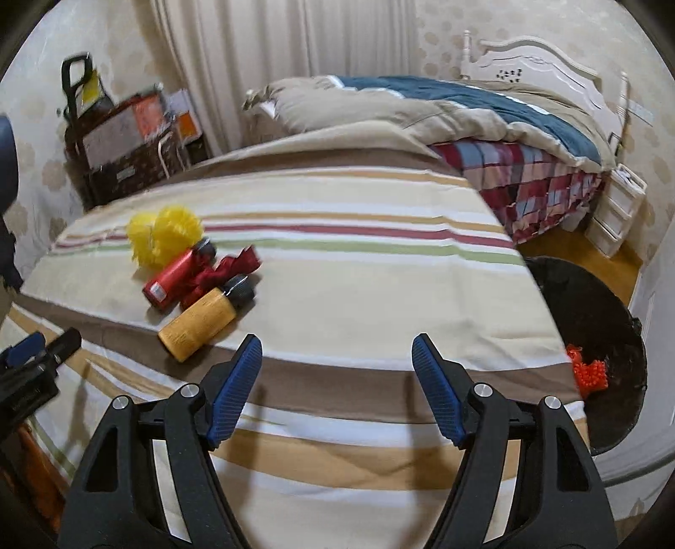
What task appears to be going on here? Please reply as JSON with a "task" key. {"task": "apparently picking up small items from the cloth-covered surface, perhaps to put them in the round black container"}
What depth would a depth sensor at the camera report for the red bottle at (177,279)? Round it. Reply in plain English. It's roughly 7 in from the lens.
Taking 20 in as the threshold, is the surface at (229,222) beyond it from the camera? No.
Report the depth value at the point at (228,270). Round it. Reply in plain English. Its depth is about 7 in.
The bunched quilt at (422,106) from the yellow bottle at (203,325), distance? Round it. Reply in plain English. Just about 19 in.
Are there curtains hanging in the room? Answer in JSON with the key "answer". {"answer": "yes"}
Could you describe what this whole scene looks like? A surface covered with a striped cloth fills the foreground, holding a few small colourful items, with dark gripper fingers with blue pads reaching in from the bottom. Behind it is a bedroom with a white headboard, rumpled bedding and pale curtains. A round black container with something red inside sits low on the right.
